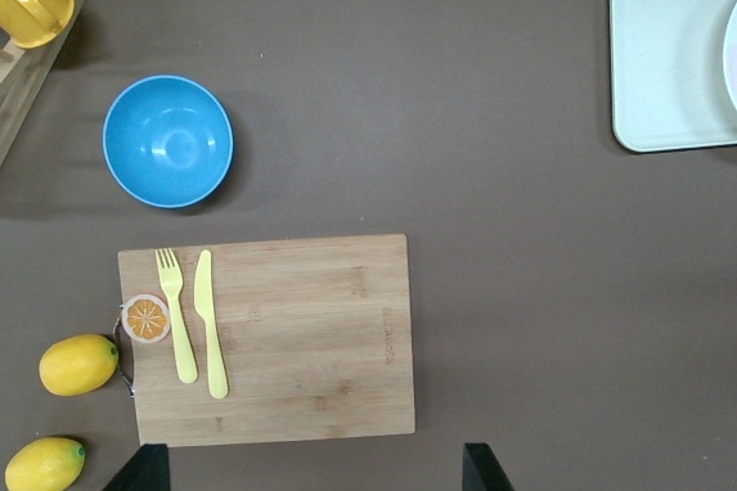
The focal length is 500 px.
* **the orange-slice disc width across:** 5.5 centimetres.
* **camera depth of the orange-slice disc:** 56.8 centimetres.
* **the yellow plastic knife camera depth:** 56.5 centimetres.
